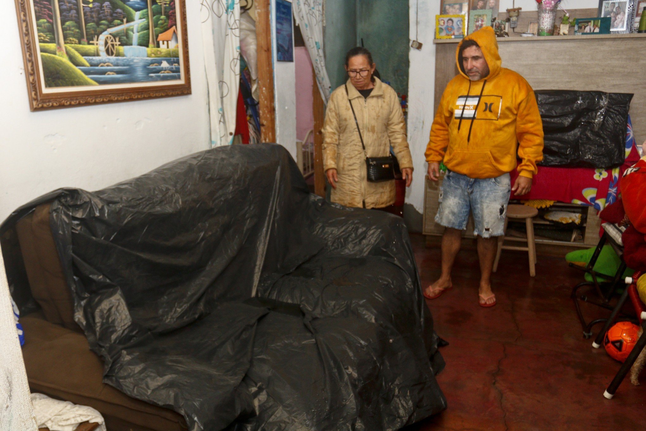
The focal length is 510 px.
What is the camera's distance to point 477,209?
9.78ft

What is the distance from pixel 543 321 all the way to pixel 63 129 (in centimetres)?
260

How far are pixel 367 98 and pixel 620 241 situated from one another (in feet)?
5.25

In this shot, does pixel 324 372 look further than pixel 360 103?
No

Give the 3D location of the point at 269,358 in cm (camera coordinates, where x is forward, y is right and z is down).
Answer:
(164, -17, 46)

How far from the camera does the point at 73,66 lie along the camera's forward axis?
1825mm

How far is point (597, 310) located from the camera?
301cm

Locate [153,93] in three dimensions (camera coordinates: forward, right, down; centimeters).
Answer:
(226, -75, -54)

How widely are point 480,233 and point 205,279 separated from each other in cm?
172

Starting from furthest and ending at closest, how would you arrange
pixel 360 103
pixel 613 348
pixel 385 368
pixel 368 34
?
pixel 368 34, pixel 360 103, pixel 613 348, pixel 385 368

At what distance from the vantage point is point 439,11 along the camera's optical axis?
3.93 metres

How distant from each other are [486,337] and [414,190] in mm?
1907

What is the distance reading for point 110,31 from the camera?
196 cm

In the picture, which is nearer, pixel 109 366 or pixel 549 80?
pixel 109 366

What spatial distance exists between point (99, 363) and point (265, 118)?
72.4 inches

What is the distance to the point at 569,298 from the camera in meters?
3.18

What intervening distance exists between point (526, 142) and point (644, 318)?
1.12 m

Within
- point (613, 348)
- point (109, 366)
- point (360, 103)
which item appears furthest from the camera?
point (360, 103)

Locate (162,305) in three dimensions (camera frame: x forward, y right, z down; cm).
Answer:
(180, -57, 32)

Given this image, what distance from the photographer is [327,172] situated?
3137 millimetres

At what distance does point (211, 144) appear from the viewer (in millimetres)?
2766

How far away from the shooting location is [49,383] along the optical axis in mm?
1398

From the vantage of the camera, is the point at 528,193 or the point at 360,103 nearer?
the point at 360,103
